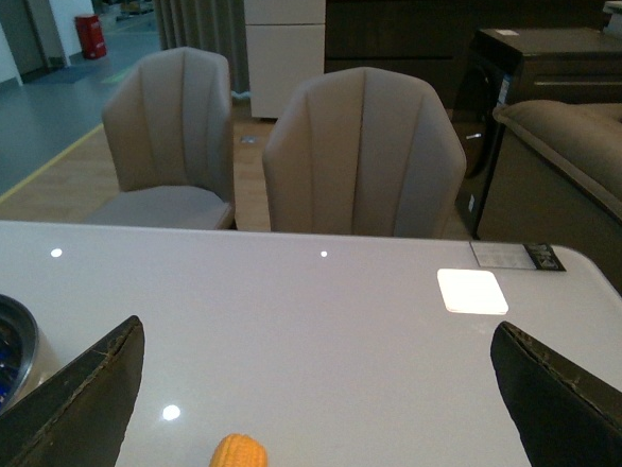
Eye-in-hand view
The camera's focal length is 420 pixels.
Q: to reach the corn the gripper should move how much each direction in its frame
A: Left 49 mm, then down 296 mm, then forward 152 mm
